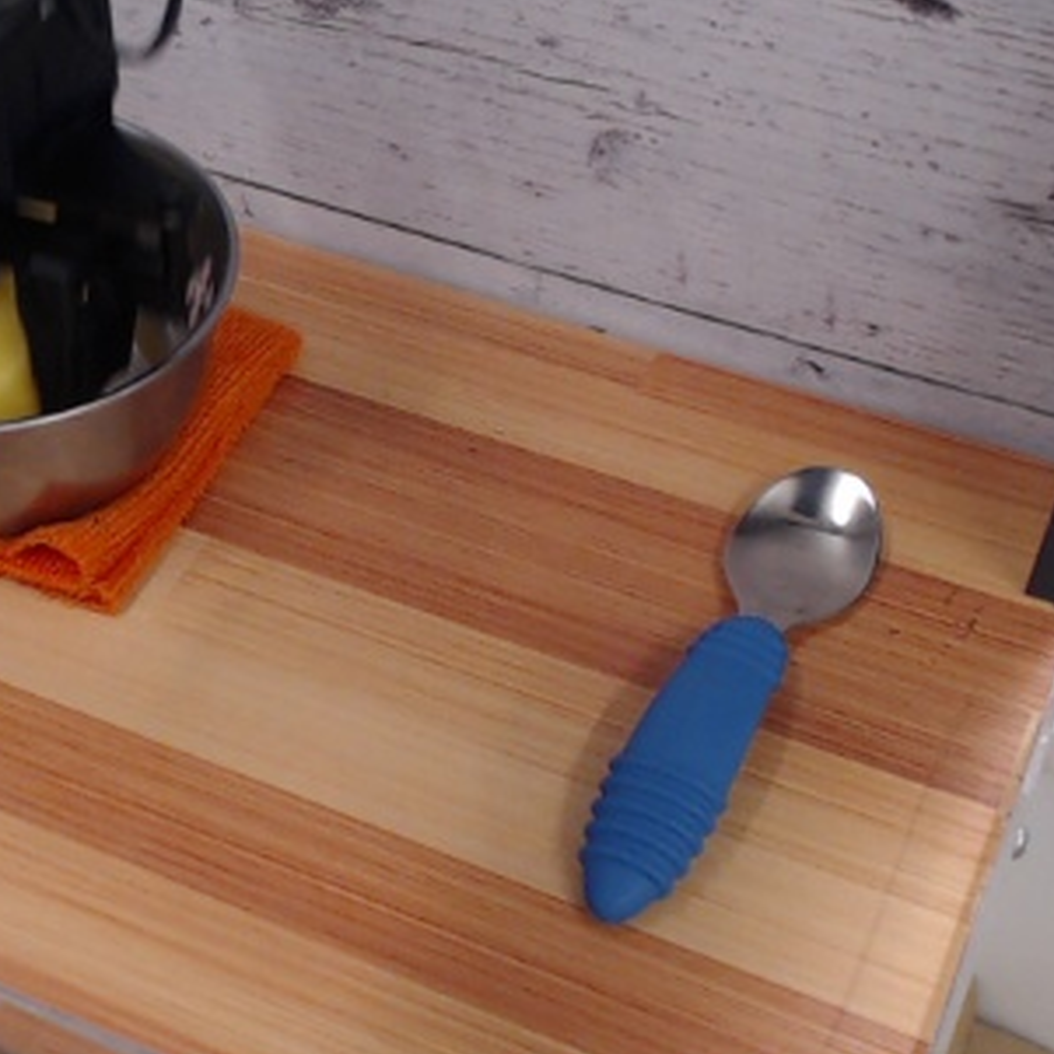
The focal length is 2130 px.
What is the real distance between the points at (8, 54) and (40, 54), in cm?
1.2
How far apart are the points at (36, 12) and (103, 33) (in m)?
0.03
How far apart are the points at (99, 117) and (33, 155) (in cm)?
1.8
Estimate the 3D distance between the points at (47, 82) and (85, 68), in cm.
1.5
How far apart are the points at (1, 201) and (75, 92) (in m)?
0.03
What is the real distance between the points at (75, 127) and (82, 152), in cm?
0.9
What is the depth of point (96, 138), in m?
0.44
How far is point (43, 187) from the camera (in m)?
0.43
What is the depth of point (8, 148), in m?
0.43
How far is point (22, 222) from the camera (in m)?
0.45
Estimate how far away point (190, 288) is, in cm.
44.3
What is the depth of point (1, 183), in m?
0.43
